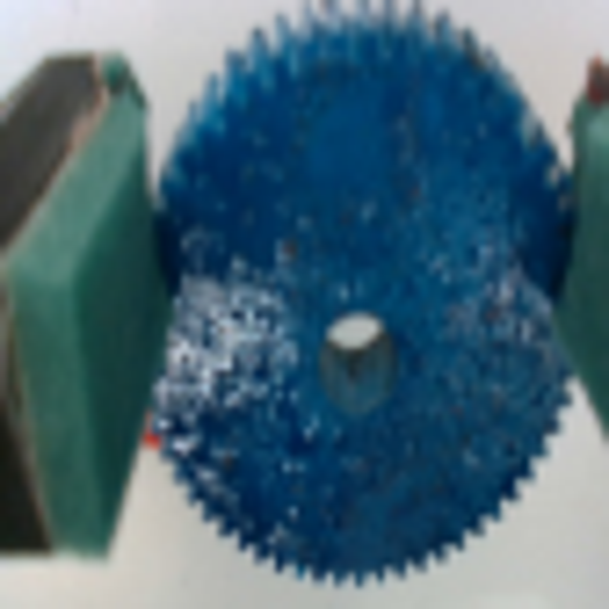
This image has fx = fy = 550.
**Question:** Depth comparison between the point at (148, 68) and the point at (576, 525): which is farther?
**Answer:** As for the point at (148, 68) and the point at (576, 525), the farther away is the point at (576, 525).

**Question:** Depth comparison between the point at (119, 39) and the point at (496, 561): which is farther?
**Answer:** As for the point at (119, 39) and the point at (496, 561), the farther away is the point at (496, 561).

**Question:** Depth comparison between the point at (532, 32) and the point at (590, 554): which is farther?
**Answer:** As for the point at (532, 32) and the point at (590, 554), the farther away is the point at (590, 554).

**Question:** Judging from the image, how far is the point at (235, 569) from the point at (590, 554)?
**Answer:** The estimated distance from the point at (590, 554) to the point at (235, 569) is 8.8 in.

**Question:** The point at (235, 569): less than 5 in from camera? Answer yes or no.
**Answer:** no

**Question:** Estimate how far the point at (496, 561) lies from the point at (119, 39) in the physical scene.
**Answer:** In the real scene, the point at (119, 39) and the point at (496, 561) are separated by 13.8 in, point to point.

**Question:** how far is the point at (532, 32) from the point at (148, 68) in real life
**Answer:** Taking depth into account, the point at (148, 68) and the point at (532, 32) are 7.9 in apart.

